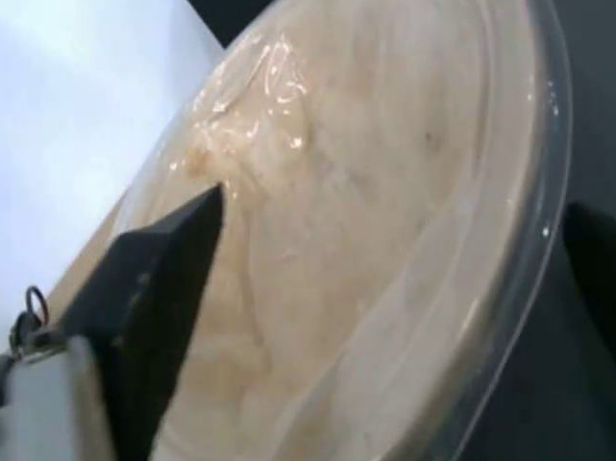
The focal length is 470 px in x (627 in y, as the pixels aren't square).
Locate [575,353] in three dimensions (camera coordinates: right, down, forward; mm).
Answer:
(83, 29, 139)

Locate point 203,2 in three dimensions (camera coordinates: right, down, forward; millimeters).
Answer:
(-96, -158, 437)

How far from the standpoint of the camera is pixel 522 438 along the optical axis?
139mm

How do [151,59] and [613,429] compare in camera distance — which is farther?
[151,59]

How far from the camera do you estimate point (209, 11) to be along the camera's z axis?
44.1 cm

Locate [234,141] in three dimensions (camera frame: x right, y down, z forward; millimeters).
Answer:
(-35, -32, 226)

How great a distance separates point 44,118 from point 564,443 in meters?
0.628

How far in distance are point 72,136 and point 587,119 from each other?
600 mm

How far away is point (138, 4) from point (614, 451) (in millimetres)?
598

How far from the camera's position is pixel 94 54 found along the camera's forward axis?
0.586 metres

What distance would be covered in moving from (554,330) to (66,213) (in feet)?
2.068

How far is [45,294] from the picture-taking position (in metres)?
0.663

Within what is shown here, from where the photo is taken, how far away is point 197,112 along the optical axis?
0.240 metres

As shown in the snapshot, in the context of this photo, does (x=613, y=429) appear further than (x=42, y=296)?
No

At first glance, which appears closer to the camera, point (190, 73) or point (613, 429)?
point (613, 429)

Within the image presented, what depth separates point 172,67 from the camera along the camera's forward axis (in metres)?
0.610

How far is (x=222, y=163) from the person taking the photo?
226mm

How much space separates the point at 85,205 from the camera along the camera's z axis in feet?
2.096

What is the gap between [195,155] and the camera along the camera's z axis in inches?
9.23

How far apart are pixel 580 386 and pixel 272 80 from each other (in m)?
0.158

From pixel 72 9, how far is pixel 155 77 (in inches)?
4.11
